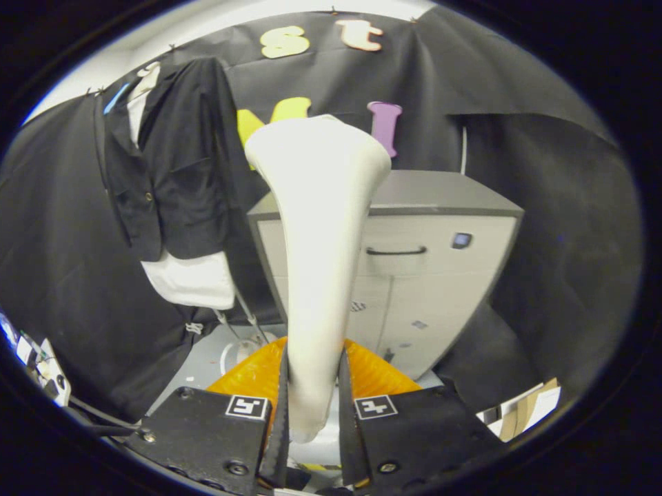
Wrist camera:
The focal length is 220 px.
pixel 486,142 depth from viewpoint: 21.5 inches
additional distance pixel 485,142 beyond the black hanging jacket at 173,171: 7.3 inches
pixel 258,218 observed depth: 14.2 inches
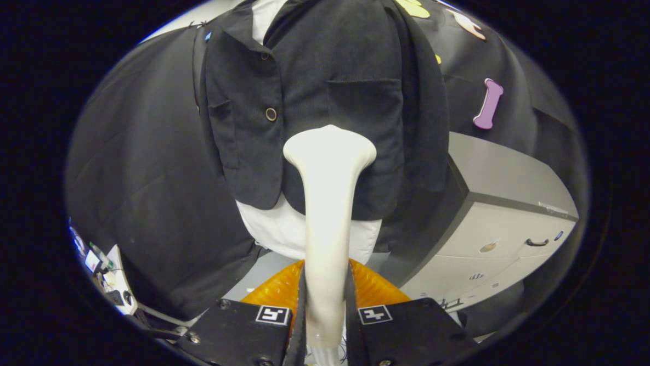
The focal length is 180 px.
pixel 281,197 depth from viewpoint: 11.9 inches
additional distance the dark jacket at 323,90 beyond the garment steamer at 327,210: 2.7 inches
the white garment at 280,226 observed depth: 13.0 inches
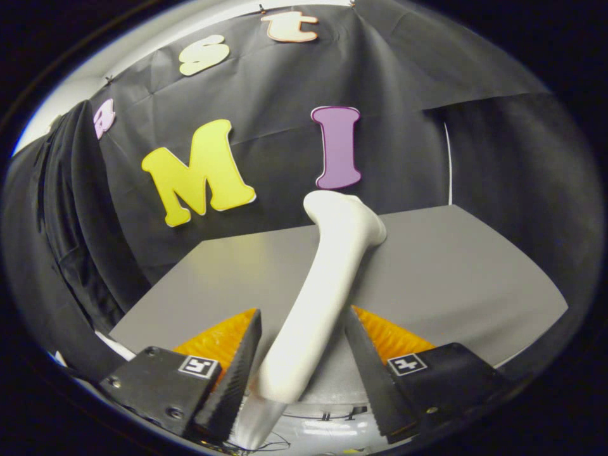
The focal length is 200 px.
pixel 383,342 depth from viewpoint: 3.5 inches
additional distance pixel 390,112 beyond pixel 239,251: 5.7 inches
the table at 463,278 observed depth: 5.0 inches
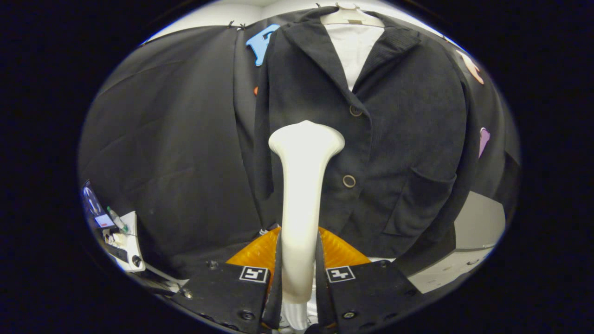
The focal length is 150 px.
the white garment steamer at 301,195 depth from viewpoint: 5.1 inches
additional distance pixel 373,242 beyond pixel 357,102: 2.4 inches
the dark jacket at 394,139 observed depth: 7.2 inches
